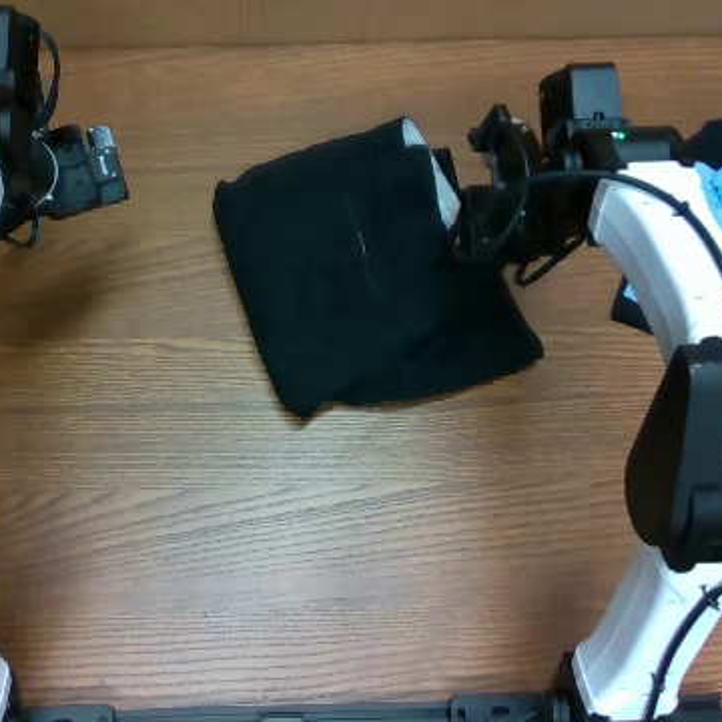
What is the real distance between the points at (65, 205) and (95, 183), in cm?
3.1
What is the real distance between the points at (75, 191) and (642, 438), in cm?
47.3
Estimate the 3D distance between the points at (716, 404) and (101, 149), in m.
0.52
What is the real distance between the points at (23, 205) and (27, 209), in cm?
1.7
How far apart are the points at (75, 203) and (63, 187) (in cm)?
1.6
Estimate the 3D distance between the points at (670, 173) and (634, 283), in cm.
8.1
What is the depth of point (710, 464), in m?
0.49
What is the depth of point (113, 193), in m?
0.78
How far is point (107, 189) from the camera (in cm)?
77.9
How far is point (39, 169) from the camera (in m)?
0.70
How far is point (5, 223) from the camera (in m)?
0.77
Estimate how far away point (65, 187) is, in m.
0.76
